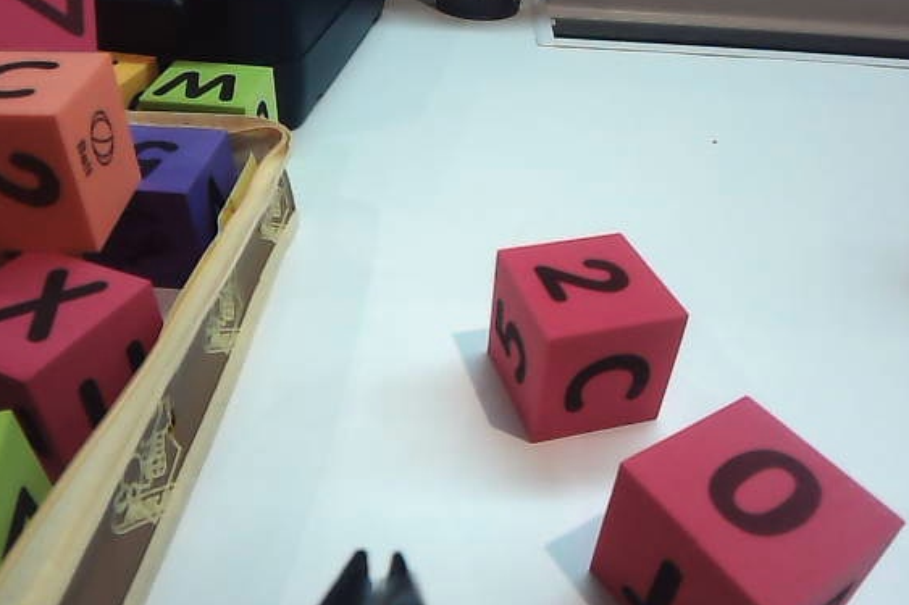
**Question:** Tapping the pinkish-red block at (737, 544) on its right edge sends it which way, toward the centre or away from the centre of the image?
**Answer:** Toward the centre

**Question:** In standard pixel coordinates, does the orange block at (26, 152) have a smaller x-coordinate than the red block at (586, 325)?
**Answer:** Yes

**Question:** An arrow in the image starts at the pinkish-red block at (737, 544) and ends at the red block at (586, 325). Ignoring vertical movement, which way does it point, right or left?
**Answer:** Left

